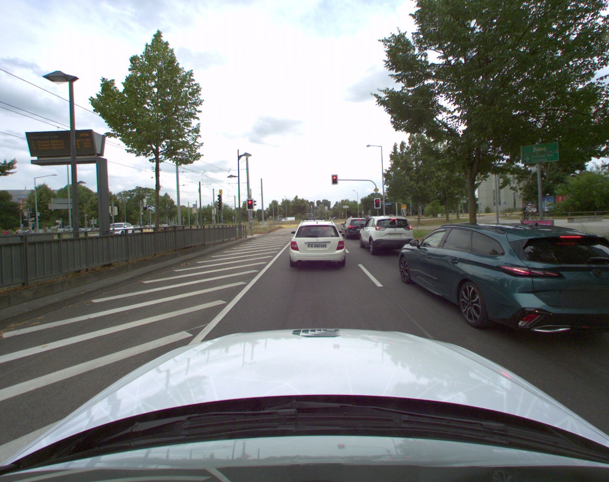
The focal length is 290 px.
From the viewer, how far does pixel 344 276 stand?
753 centimetres

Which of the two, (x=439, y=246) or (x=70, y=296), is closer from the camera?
(x=439, y=246)

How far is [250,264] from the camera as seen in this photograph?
9883 mm

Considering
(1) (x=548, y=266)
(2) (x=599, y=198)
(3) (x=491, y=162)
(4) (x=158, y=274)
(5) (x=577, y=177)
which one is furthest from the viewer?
(5) (x=577, y=177)

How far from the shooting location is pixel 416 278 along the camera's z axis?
613 centimetres

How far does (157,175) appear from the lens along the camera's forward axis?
10.7 meters

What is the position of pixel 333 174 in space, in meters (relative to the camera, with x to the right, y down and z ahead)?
(2.81, -6.41, 27.76)

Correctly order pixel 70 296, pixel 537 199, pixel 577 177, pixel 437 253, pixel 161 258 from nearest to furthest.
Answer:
pixel 437 253 < pixel 70 296 < pixel 161 258 < pixel 577 177 < pixel 537 199

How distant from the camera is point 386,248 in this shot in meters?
12.1

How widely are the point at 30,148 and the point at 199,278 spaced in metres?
5.36

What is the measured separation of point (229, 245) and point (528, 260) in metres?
14.0

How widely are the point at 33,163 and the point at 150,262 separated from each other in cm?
379

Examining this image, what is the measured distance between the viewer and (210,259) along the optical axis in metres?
11.4

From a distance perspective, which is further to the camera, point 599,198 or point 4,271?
point 599,198

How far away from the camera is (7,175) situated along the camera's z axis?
26279 millimetres

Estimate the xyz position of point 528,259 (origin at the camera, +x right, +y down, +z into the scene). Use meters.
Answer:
(2.62, 0.20, 3.33)

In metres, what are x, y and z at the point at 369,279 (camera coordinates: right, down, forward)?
(1.58, 0.92, 7.07)

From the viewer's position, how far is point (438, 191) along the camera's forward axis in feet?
126

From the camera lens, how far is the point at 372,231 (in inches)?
460

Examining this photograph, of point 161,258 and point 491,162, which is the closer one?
point 161,258

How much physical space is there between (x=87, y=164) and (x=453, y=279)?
9018 millimetres

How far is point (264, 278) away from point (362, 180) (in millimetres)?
22267

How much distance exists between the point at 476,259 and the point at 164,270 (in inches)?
326
